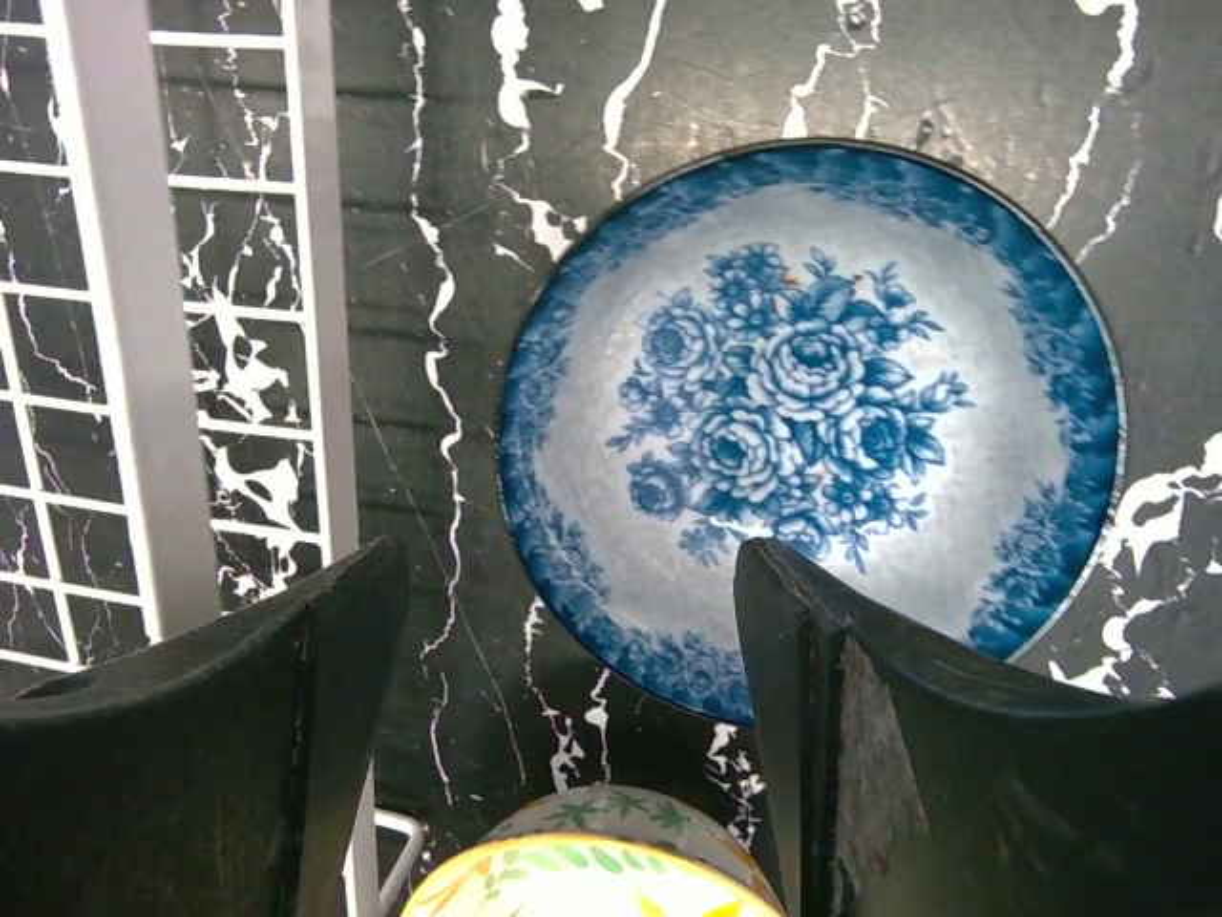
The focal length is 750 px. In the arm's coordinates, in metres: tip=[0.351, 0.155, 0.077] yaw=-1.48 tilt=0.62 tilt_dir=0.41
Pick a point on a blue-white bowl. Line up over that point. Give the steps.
Blue-white bowl: at (825, 348)
Where the gripper would land: (599, 503)
Gap right in the picture ≈ 0.049 m
Gap up in the picture ≈ 0.035 m
Picture right, in the arm's axes = (cos(yaw), sin(yaw)) = (cos(-1.48), sin(-1.48)) = (0.091, -0.996)
Picture up, in the arm's axes = (-sin(yaw), cos(yaw)) = (0.996, 0.091)
Move = gap right * picture right + gap up * picture up = 0.049 * (0.091, -0.996) + 0.035 * (0.996, 0.091) = (0.039, -0.046) m
New position = tip + move = (0.351, 0.155) + (0.039, -0.046) = (0.390, 0.109) m
Distance to move = sqrt(0.039^2 + (-0.046)^2) = 0.060 m
Lined up before the move (within 0.02 m)? 0.060 >= 0.02, so no
